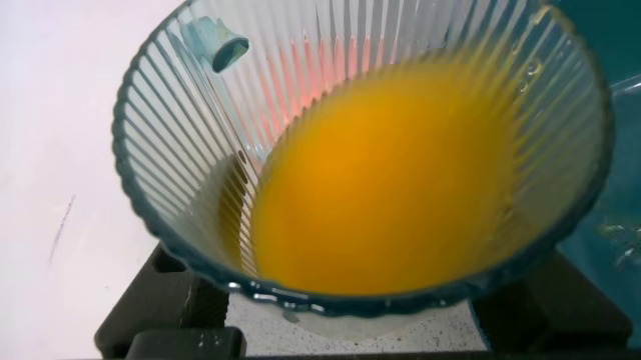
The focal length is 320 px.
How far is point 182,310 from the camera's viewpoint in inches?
2.81

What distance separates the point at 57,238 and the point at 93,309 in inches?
5.07

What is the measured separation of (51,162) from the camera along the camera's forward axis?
12.80 inches

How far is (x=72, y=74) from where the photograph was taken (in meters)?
0.300

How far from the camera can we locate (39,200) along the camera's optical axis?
336 mm

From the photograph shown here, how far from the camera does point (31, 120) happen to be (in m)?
0.302

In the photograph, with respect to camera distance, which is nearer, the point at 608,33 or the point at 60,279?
the point at 608,33

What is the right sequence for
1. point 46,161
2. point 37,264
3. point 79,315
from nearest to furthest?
point 46,161
point 37,264
point 79,315

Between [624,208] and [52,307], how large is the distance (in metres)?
0.571

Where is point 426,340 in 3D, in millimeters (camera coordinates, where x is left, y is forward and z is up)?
(-89, 256, -129)

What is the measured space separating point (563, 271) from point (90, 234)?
1.463 feet

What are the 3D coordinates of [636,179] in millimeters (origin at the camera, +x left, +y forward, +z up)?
(-184, 183, 0)

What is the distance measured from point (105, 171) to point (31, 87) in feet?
0.333

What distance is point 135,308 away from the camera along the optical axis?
70 mm

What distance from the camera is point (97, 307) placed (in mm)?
433

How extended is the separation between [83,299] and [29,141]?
22.4 centimetres

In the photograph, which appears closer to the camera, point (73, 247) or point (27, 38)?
point (27, 38)

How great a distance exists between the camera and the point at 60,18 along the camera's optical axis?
0.277 meters

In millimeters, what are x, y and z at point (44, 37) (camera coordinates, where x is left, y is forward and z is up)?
(235, 279, 123)

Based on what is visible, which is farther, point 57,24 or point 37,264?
point 37,264

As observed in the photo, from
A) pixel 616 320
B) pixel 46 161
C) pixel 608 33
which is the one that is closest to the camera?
pixel 616 320

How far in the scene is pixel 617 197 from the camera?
18.7 cm

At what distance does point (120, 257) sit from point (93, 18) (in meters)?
0.281
